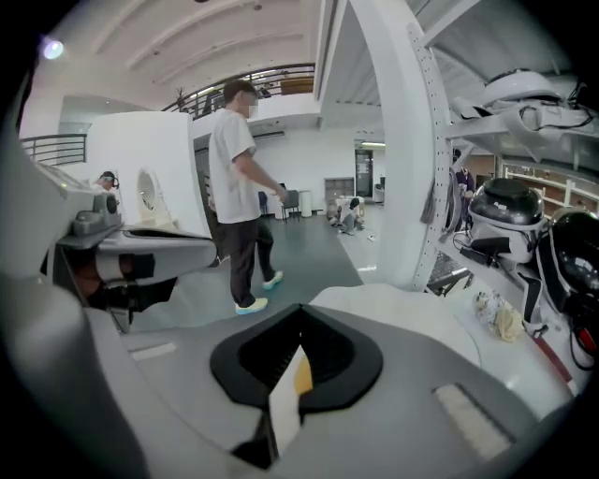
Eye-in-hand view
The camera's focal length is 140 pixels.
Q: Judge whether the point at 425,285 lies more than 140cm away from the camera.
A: no
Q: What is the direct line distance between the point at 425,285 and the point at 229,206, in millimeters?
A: 1096mm
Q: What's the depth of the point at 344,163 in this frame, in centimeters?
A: 359.4cm
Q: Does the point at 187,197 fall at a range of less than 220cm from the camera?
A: yes
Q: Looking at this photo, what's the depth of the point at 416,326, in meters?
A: 0.380m
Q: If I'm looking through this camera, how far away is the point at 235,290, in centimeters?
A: 94.7cm
